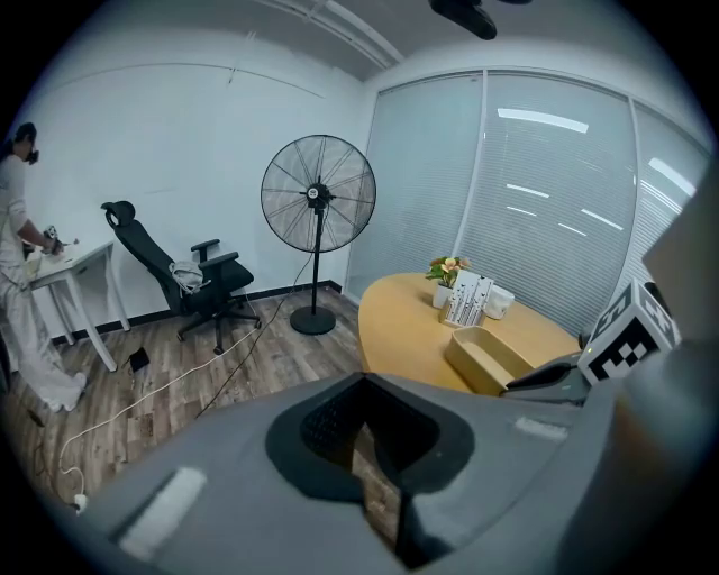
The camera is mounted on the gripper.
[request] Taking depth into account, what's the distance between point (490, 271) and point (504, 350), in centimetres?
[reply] Around 91.9 centimetres.
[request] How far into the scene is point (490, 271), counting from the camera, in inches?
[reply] About 37.3 inches.
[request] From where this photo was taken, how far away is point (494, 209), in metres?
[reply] Close to 0.848 metres.
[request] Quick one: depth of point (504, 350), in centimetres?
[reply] 25.7 centimetres, roughly.
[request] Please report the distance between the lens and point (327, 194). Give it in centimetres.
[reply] It's 101.2 centimetres away.
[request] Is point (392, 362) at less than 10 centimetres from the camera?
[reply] no
